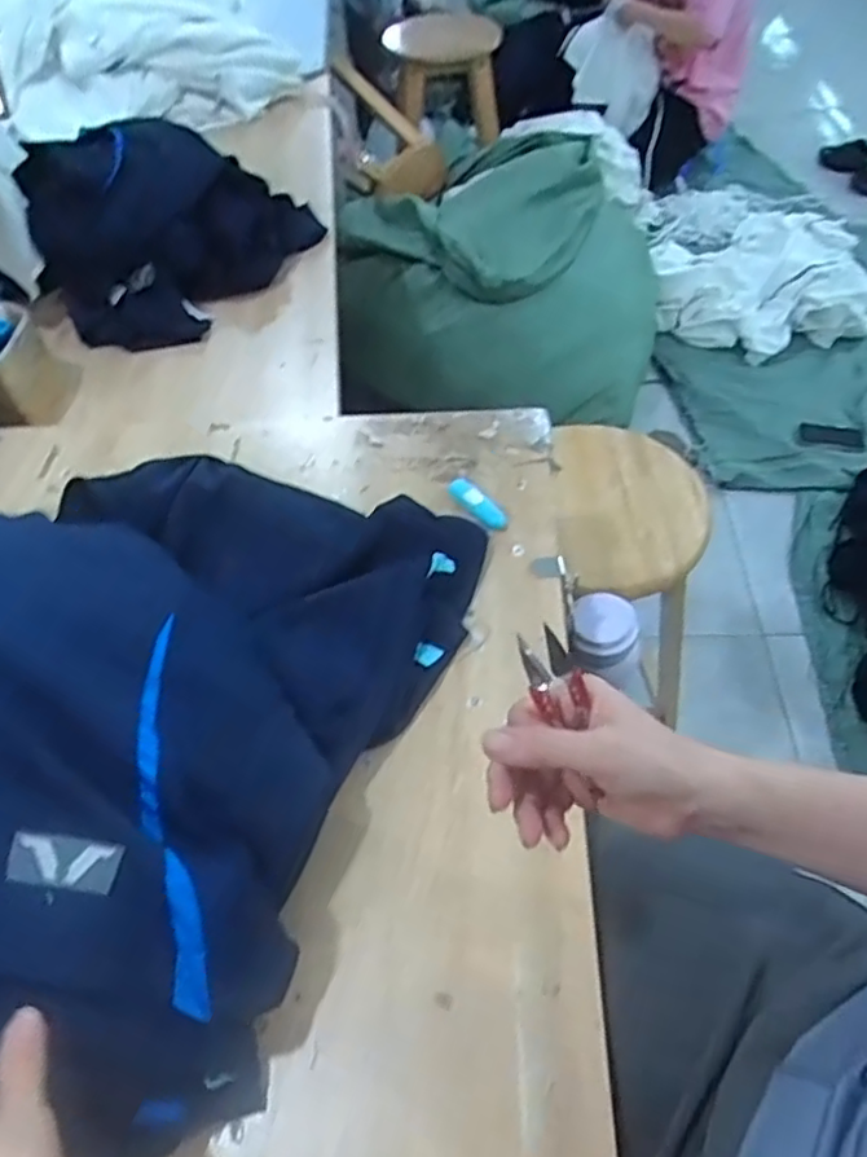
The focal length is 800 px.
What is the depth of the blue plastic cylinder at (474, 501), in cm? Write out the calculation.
Edges: (450, 482), (505, 529)
True size ≈ 6.7 cm
Size in pixels = sqrt((505 - 450)^2 + (529 - 482)^2) = 72 px
Depth = focal length * true size / size in pixels = 800 * 6.7 / 72 = 74.4 cm
